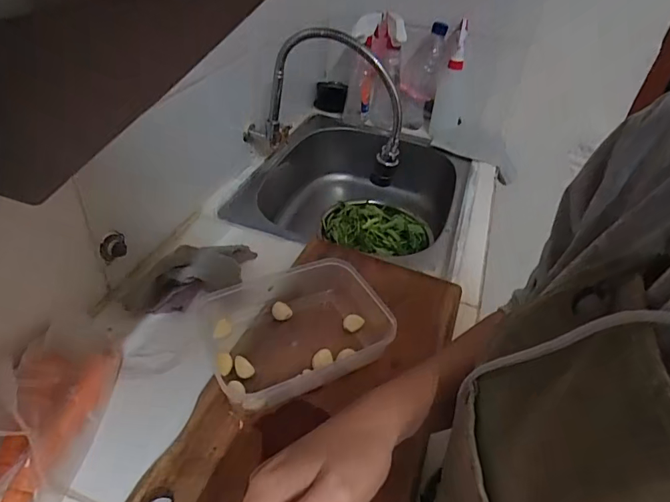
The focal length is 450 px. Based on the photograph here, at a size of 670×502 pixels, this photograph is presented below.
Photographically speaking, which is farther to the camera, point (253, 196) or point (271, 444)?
point (253, 196)

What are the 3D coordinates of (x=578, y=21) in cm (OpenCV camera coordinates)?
(54.7, -51.4, 100.6)

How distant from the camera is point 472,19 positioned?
0.909 m

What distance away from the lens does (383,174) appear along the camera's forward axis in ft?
2.590

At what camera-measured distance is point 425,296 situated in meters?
0.598

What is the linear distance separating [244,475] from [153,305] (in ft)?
0.906

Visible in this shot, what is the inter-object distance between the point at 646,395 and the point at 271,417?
341 mm

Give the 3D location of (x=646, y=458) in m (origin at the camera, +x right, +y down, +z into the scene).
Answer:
(0.107, 0.071, 0.154)

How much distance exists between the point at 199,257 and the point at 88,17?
13.72 inches

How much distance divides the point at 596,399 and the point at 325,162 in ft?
3.107

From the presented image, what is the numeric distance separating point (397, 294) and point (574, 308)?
35.2 centimetres

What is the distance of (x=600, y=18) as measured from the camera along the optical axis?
1029 mm

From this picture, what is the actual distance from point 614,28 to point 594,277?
110.7 centimetres

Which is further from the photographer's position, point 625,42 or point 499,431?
point 625,42

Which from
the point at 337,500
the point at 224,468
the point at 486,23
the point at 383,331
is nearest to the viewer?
the point at 337,500

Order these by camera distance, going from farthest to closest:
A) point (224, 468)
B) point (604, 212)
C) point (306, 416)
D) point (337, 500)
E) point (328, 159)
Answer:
point (328, 159), point (306, 416), point (224, 468), point (604, 212), point (337, 500)

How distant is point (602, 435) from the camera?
0.173m

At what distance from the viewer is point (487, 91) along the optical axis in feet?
3.415

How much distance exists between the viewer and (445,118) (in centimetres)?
103.8

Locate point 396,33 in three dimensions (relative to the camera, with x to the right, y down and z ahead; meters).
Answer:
(0.129, -0.458, 0.941)

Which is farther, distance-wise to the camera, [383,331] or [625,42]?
[625,42]

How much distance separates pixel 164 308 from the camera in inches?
21.97

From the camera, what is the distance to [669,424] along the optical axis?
151mm
